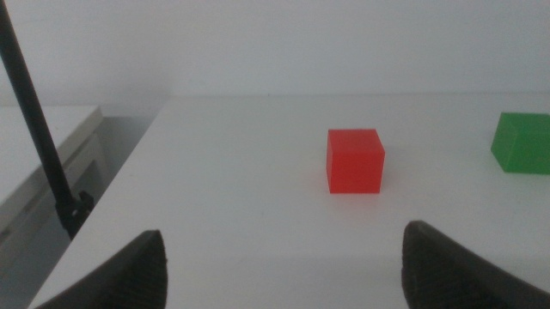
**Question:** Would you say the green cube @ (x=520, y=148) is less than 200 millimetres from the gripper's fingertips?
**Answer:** Nope.

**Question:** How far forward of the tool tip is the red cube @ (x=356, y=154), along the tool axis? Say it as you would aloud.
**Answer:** Two hundred fifty-six millimetres.

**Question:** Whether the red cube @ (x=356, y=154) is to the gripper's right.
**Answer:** Yep.

